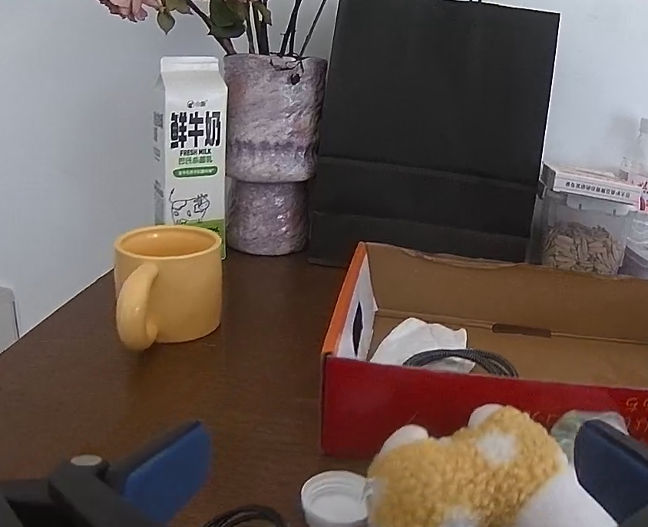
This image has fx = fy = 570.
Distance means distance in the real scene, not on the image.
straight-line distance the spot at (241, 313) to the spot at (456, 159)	29.5 centimeters.
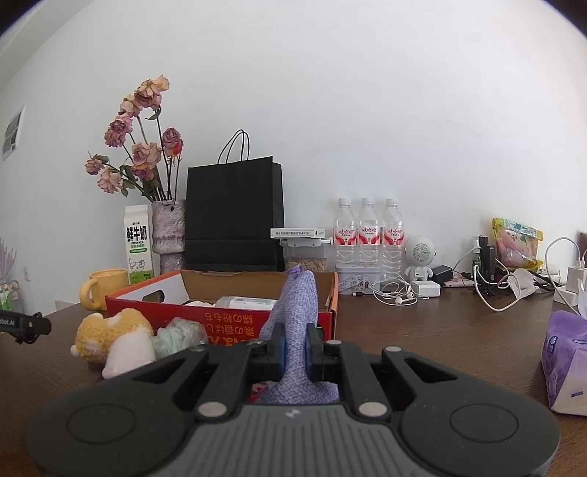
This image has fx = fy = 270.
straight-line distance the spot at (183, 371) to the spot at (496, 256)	83.0 centimeters.
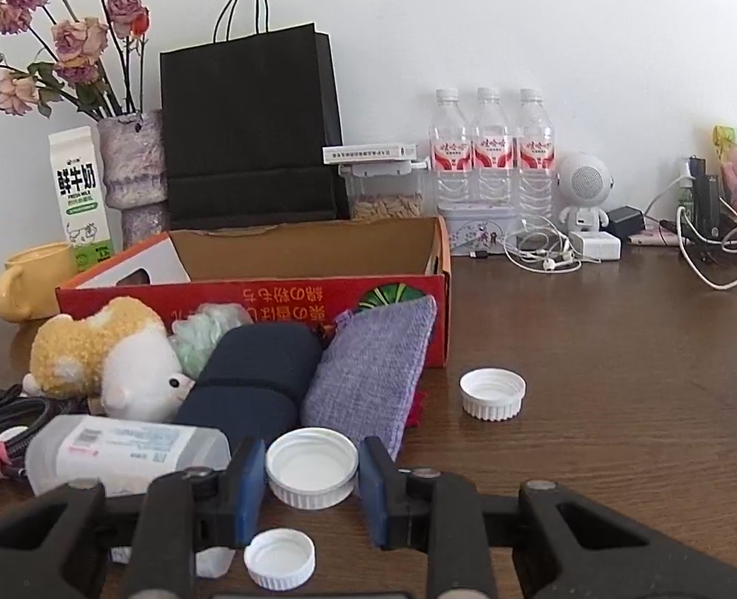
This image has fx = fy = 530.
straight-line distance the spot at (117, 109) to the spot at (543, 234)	67.4 centimeters.
